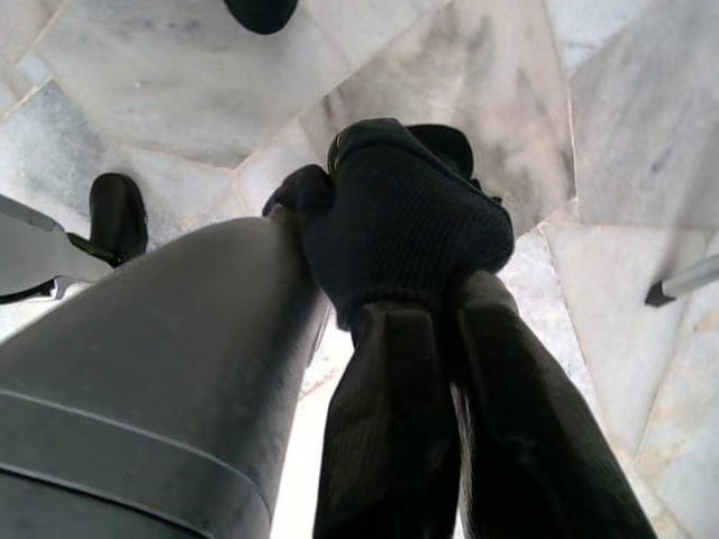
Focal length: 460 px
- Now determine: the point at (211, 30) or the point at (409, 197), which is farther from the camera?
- the point at (211, 30)
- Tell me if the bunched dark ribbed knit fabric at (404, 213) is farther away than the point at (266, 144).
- no
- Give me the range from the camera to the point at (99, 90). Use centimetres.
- 57.6 cm
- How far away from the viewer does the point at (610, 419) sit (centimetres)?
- 66.6 cm
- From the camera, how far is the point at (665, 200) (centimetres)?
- 60.6 cm
